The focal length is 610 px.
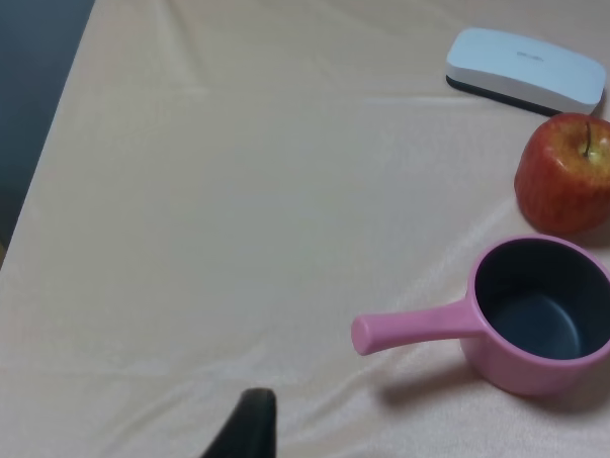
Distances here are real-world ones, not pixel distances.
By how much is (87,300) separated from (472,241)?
0.266m

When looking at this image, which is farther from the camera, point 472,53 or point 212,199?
point 472,53

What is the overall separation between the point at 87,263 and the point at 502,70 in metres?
0.357

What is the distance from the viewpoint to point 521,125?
19.93 inches

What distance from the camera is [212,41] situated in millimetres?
560

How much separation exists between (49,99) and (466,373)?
64.7 centimetres

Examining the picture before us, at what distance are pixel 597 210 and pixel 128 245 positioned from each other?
12.42 inches

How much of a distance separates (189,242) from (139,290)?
0.160 ft

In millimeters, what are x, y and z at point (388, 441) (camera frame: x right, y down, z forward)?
(48, 121, 350)

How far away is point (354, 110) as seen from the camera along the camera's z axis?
0.512 m

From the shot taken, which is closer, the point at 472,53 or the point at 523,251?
the point at 523,251

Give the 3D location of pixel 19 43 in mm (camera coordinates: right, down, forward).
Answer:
(-334, -217, 727)

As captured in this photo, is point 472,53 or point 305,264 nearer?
point 305,264

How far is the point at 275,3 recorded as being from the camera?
594 mm

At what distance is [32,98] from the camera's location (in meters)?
0.792

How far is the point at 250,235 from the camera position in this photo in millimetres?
436

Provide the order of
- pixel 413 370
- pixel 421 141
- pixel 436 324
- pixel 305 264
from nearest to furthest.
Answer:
1. pixel 436 324
2. pixel 413 370
3. pixel 305 264
4. pixel 421 141

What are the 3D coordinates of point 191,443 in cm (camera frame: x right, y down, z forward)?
(-6.4, 12.2, 35.0)

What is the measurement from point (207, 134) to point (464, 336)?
0.264m

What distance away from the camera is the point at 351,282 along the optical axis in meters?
0.414

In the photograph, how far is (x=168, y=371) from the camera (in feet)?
1.232

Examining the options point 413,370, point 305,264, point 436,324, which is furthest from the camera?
point 305,264

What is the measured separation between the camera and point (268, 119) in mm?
505
